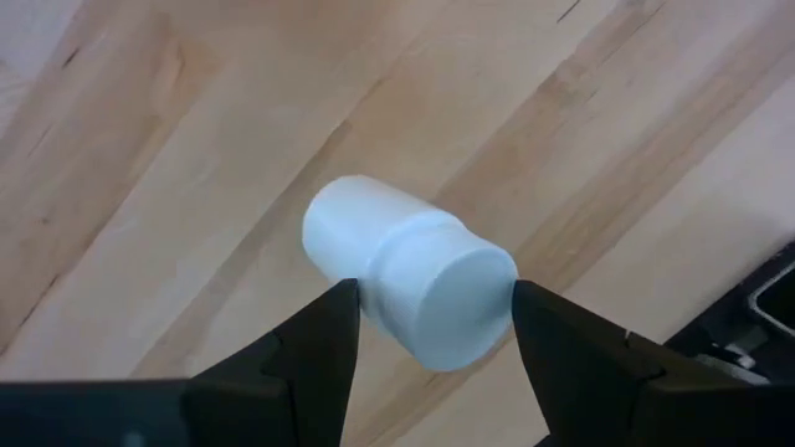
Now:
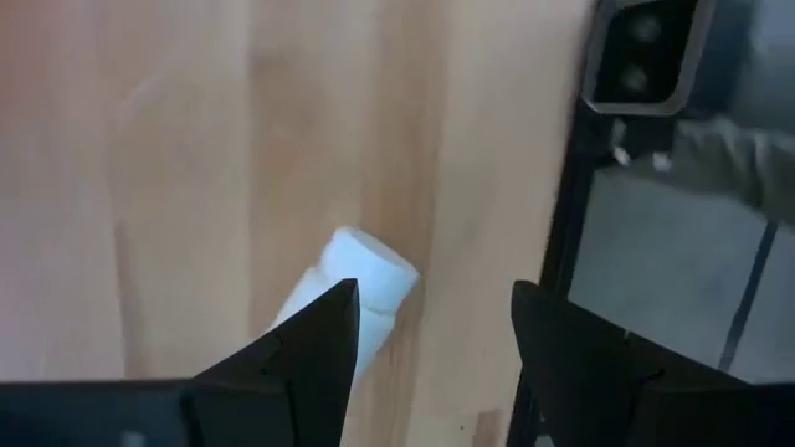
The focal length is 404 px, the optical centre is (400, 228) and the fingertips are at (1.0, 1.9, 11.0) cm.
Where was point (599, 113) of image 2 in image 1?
[756, 312]
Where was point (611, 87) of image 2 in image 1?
[775, 304]
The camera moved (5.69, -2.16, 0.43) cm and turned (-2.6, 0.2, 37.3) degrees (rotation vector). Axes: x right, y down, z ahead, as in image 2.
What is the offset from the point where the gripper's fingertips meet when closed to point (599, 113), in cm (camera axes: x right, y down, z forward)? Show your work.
Match in image 1: (756, 312)
Lens distortion: small
Without the rotation = (756, 312) rotated by (2.6, -0.2, -37.3) degrees = (728, 62)
Parallax in x = 728 - 599 = 129 px
Pixels from centre = 728 - 400 = 328 px
Depth = (focal length * move right - pixels from centre * move ahead) / parallax = (404 * 5.69 - 328 * 0.43) / 129 = (2298.76 - 141.04) / 129 = 2157.72 / 129 = 16.7 cm
Right of the camera = (x - centre x) * depth / focal length = (599 - 400) * 16.7 / 404 = 8.2 cm
Down from the camera = (y - centre y) * depth / focal length = (113 - 228) * 16.7 / 404 = -4.8 cm
From the fingertips = (right, down, depth) - fingertips = (8.2, -4.8, 16.7) - (1.0, 1.9, 11.0) = (7.2, -6.7, 5.7) cm
If I closed now, would that point be between the fingertips? no
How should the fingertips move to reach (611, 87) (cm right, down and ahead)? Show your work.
Match in image 1: (775, 304)
Lens distortion: small
Without the rotation = (775, 304) rotated by (2.6, -0.2, -37.3) degrees = (738, 44)
Parallax in x = 738 - 611 = 127 px
Pixels from centre = 738 - 400 = 338 px
Depth = (focal length * move right - pixels from centre * move ahead) / parallax = (404 * 5.69 - 338 * 0.43) / 127 = (2298.76 - 145.34) / 127 = 2153.42 / 127 = 17.0 cm
Right of the camera = (x - centre x) * depth / focal length = (611 - 400) * 17.0 / 404 = 8.9 cm
Down from the camera = (y - centre y) * depth / focal length = (87 - 228) * 17.0 / 404 = -5.9 cm
From the fingertips = (right, down, depth) - fingertips = (8.9, -5.9, 17.0) - (1.0, 1.9, 11.0) = (7.9, -7.8, 6.0) cm
If I closed now, would that point be between the fingertips? no
